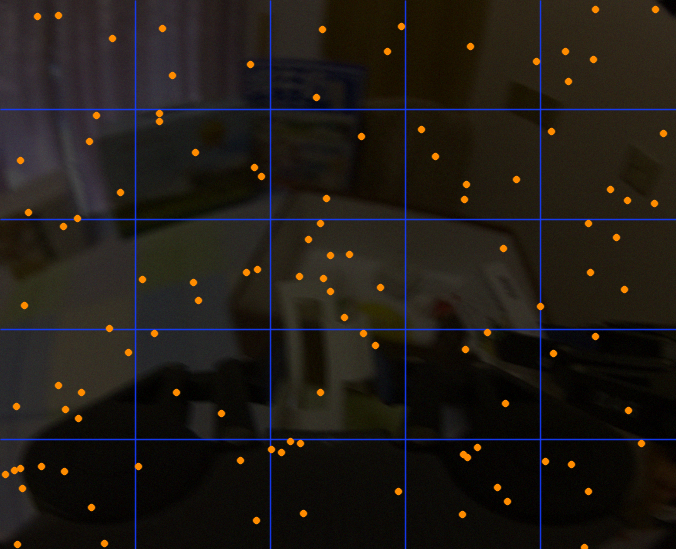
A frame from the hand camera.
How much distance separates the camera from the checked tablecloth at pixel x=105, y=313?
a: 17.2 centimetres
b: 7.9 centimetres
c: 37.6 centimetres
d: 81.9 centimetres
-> c
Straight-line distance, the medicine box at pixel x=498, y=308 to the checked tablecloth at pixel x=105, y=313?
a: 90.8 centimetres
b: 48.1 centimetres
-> b
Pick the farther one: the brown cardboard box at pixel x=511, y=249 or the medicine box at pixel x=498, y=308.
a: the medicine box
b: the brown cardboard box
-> b
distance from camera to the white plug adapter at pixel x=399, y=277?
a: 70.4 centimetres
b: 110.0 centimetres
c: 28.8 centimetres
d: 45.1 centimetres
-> d
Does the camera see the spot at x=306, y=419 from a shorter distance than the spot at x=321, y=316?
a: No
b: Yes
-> b
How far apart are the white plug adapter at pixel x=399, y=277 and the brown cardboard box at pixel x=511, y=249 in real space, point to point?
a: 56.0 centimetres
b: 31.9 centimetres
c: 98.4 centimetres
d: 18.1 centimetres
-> d
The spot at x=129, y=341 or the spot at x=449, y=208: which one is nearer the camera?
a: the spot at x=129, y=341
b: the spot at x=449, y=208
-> a
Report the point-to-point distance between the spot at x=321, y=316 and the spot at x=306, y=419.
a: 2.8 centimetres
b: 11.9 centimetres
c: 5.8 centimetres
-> c
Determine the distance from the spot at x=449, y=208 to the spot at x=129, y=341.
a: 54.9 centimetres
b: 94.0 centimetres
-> b
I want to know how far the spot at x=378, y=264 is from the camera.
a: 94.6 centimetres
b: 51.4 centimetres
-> b
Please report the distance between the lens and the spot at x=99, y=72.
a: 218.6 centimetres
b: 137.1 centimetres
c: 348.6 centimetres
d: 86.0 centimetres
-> d
